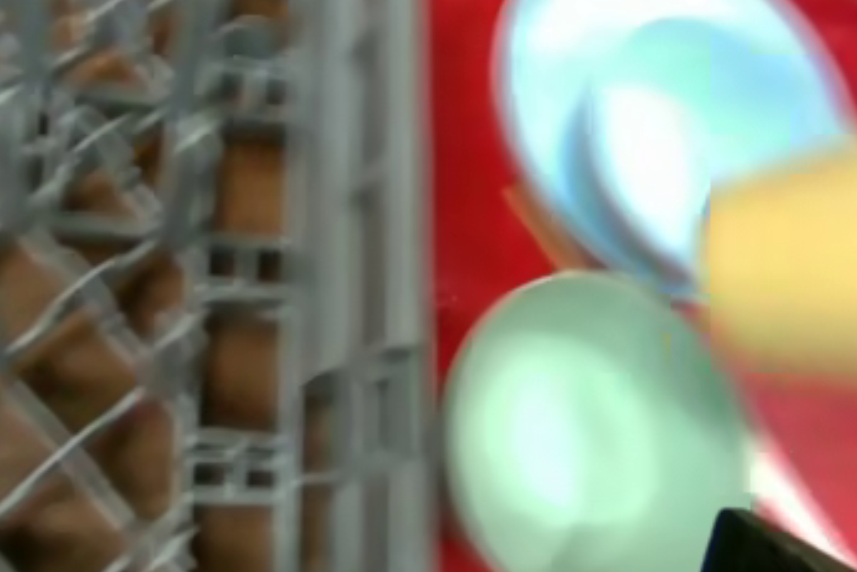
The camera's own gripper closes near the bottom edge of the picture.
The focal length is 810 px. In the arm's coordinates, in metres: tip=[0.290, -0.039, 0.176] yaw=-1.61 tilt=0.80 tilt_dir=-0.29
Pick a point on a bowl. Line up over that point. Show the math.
Bowl: at (597, 424)
Going straight down, the gripper lands at: (172, 535)
Offset right in the image ≈ 0.166 m
Offset up in the image ≈ 0.044 m
Image right, in the arm's axes = (cos(yaw), sin(yaw)) = (cos(-1.61), sin(-1.61)) = (-0.039, -0.999)
Image up, in the arm's axes = (-sin(yaw), cos(yaw)) = (0.999, -0.039)
Move = offset right × image right + offset up × image up = 0.166 × (-0.039, -0.999) + 0.044 × (0.999, -0.039) = (0.037, -0.168) m
Target = tip + move = (0.290, -0.039) + (0.037, -0.168) = (0.327, -0.207) m
Length of the move = √(0.037² + (-0.168)²) = 0.172 m
Lined up before moving (within 0.02 m)? 0.172 ≥ 0.02, so no
